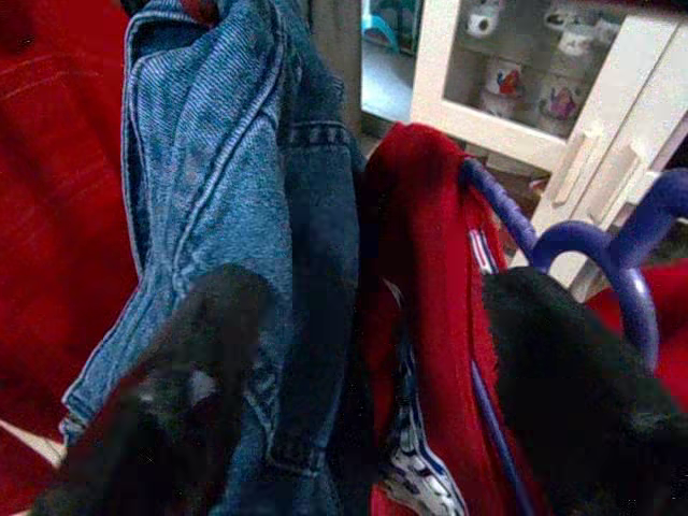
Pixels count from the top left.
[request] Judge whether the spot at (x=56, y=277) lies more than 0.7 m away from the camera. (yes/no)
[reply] No
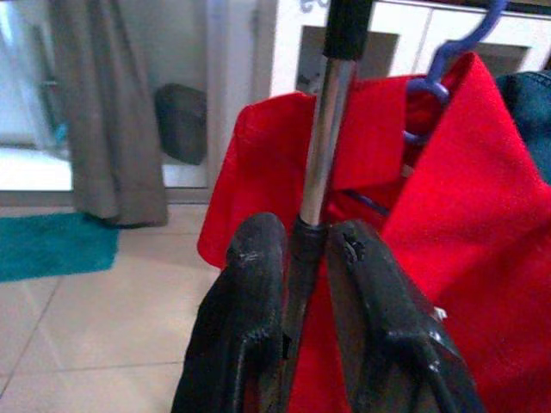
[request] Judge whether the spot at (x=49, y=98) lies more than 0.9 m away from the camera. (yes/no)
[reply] Yes
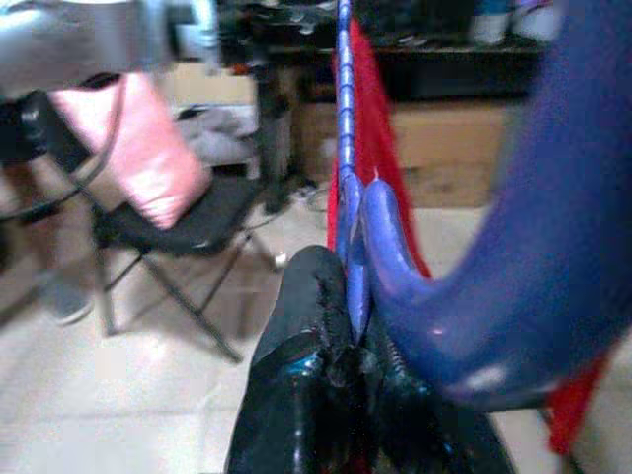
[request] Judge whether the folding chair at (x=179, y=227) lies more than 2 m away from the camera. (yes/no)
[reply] No
